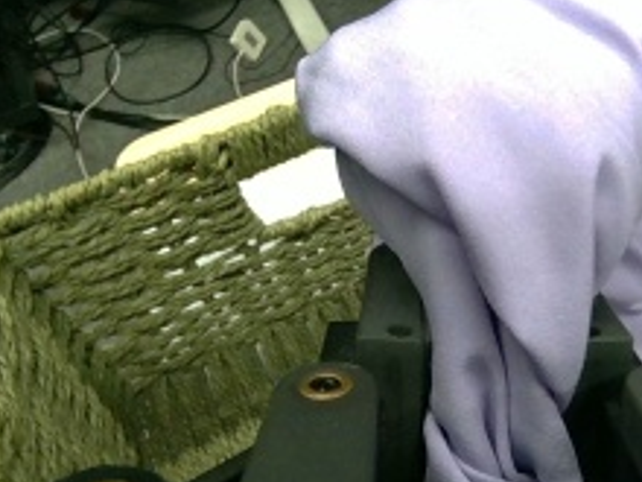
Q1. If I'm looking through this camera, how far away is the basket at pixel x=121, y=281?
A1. 246 millimeters

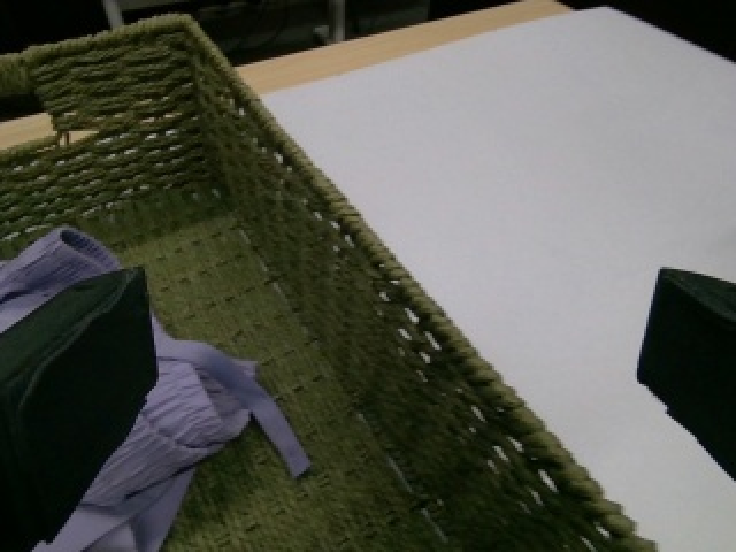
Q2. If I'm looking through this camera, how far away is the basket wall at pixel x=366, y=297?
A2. 191 millimeters

